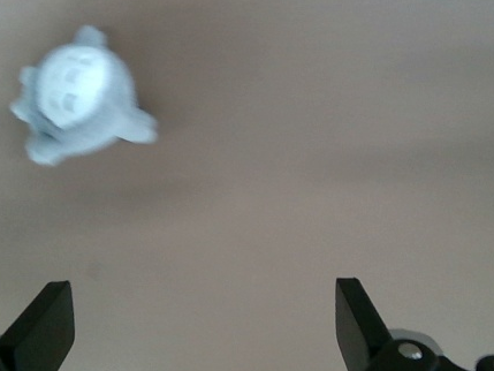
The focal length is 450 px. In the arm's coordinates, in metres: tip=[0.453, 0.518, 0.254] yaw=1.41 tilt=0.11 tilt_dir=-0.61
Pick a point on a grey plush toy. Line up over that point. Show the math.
Grey plush toy: at (76, 105)
Spot straight below the gripper: (232, 132)
Gap right in the picture ~ -0.105 m
Gap up in the picture ~ 0.042 m
Picture right, in the arm's axes = (cos(yaw), sin(yaw)) = (cos(1.41), sin(1.41)) = (0.160, 0.987)
Picture up, in the arm's axes = (-sin(yaw), cos(yaw)) = (-0.987, 0.160)
Move = gap right * picture right + gap up * picture up = -0.105 * (0.160, 0.987) + 0.042 * (-0.987, 0.160) = (-0.058, -0.097) m
Goal = tip + move = (0.453, 0.518) + (-0.058, -0.097) = (0.395, 0.421) m
Distance to move = sqrt((-0.058)**2 + (-0.097)**2) = 0.113 m
Lined up to begin with (within 0.02 m)? 0.113 >= 0.02, so no
